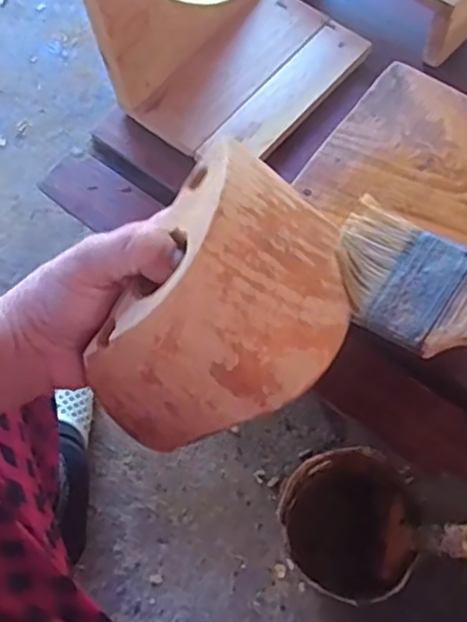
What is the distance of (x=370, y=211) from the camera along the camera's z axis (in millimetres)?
345

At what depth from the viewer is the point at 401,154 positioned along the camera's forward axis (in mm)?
447

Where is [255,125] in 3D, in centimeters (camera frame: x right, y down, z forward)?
(2.1, -17.1, 59.9)

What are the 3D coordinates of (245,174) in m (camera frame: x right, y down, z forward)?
(0.005, -0.061, 0.292)

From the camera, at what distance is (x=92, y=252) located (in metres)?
0.292

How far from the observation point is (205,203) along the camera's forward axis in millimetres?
286

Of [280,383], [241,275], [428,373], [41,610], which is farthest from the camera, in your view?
[428,373]

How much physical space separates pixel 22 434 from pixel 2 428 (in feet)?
0.069

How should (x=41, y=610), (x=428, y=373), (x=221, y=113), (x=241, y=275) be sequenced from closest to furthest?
(x=241, y=275), (x=41, y=610), (x=428, y=373), (x=221, y=113)

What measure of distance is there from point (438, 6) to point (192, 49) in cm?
23.1

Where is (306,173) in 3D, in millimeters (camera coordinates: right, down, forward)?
(50, -94, 444)

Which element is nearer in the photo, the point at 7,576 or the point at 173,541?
the point at 7,576

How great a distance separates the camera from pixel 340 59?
61.9cm

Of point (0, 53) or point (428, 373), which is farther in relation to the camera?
point (0, 53)

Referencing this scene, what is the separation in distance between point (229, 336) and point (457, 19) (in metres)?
0.462

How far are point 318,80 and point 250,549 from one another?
45.3cm

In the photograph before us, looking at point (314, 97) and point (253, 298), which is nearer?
point (253, 298)

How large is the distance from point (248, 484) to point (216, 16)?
1.510ft

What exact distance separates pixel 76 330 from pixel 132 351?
1.17 inches

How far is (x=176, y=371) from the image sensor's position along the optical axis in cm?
31.0

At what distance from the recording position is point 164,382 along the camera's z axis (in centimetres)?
32.0

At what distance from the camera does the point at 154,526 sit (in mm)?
661

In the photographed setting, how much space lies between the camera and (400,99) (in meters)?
0.467
